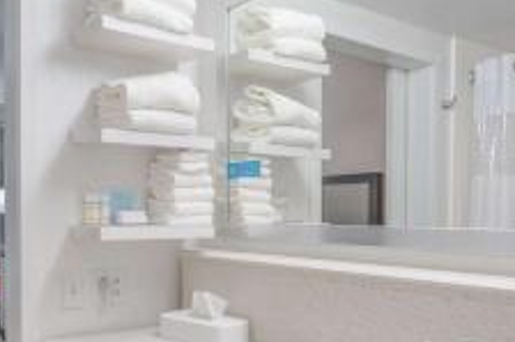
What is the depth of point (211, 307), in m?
1.49
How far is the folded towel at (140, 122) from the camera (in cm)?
149.4
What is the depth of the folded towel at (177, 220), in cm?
159.2
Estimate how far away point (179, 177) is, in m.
1.62
